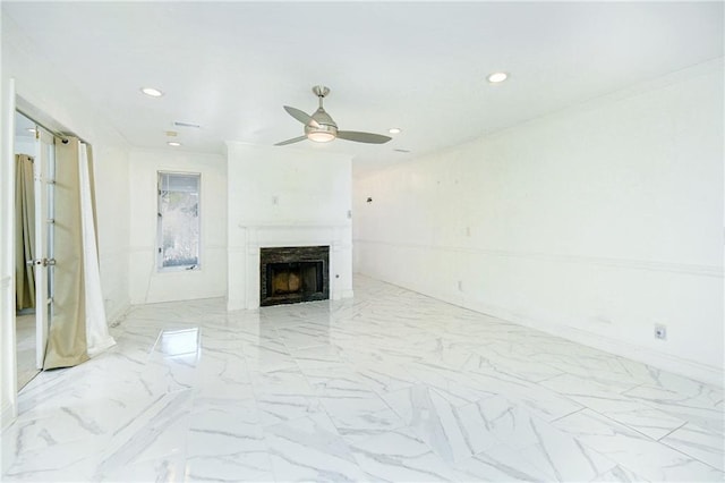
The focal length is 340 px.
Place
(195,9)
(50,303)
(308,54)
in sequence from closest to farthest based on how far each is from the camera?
1. (195,9)
2. (308,54)
3. (50,303)

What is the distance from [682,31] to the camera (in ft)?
7.25

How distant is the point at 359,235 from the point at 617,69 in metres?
6.10

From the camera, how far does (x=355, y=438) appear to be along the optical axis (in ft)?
6.51

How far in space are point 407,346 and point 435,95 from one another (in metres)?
2.46

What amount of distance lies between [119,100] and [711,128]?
16.6 ft

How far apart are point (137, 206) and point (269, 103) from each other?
10.6 feet

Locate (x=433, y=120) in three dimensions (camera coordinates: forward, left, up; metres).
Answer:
(3.98, -0.82, 1.40)

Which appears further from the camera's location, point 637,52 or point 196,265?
point 196,265

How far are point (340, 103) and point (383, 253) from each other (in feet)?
14.1

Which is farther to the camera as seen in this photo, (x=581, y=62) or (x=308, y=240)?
(x=308, y=240)

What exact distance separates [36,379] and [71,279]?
816mm

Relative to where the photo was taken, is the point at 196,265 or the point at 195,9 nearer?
the point at 195,9

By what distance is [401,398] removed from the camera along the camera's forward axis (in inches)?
95.8

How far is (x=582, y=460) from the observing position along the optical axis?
5.86 ft

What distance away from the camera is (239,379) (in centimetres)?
274

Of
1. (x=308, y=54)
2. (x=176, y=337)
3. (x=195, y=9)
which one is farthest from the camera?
(x=176, y=337)

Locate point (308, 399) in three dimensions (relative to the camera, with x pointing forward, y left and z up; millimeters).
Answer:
(2420, 380, -1116)

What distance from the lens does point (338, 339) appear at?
3.69 meters

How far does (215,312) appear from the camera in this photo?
4.82m

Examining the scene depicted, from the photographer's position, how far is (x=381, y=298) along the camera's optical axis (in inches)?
223

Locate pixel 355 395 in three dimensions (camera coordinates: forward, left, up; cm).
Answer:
(248, 5, -111)

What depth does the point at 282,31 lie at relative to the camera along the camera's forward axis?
217cm
